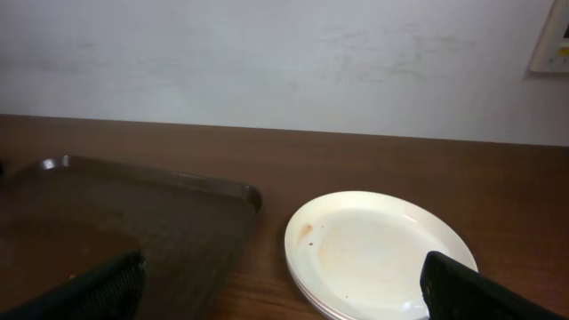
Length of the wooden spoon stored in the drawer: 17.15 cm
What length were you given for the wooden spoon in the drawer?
The wooden spoon in the drawer is listed as 17.15 cm long.
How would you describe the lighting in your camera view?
Dim and uneven
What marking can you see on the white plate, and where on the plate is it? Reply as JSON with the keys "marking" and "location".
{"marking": "small tan or orange-brown smudge", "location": "left side, near the rim"}
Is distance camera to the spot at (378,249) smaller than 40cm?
yep
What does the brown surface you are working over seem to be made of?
Wood or wood-look laminate
